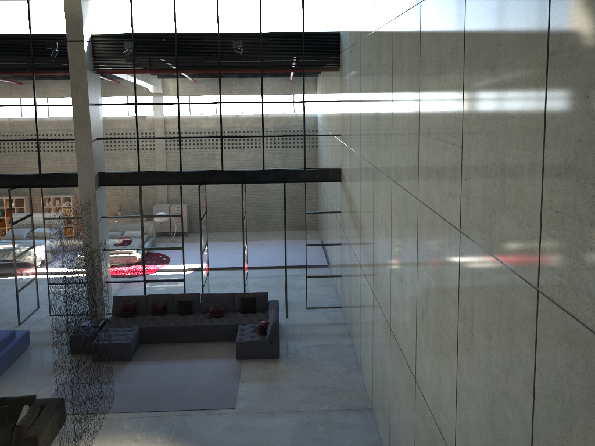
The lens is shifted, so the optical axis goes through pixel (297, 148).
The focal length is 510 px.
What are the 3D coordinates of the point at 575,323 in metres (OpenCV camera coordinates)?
(1.56, 0.98, 2.86)

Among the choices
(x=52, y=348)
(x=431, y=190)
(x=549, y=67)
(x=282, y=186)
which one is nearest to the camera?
(x=549, y=67)

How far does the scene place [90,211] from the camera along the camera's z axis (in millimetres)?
13053

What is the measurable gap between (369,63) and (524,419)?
650 cm

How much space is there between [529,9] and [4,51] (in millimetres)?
13088

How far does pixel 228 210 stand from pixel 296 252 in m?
4.34

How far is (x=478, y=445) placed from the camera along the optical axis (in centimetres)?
432

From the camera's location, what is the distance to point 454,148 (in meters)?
4.79

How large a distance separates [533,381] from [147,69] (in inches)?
456

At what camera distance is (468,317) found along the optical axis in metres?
4.51

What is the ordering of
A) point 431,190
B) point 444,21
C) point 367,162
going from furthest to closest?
point 367,162 → point 431,190 → point 444,21

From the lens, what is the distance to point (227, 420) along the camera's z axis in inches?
360

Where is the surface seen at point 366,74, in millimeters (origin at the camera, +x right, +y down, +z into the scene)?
(1274, -1357, 9356)

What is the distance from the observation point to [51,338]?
1231 centimetres

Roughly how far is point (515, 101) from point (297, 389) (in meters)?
8.43

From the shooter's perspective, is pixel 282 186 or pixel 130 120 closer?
pixel 130 120

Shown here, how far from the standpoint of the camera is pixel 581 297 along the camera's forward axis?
280 centimetres

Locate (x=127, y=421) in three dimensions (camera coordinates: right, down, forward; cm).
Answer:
(-306, 491, 917)

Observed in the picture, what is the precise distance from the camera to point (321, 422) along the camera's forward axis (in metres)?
9.07

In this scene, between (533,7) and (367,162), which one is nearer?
(533,7)

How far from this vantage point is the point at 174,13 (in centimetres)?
1286

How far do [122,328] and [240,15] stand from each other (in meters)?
8.08

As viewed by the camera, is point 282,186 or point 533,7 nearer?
point 533,7
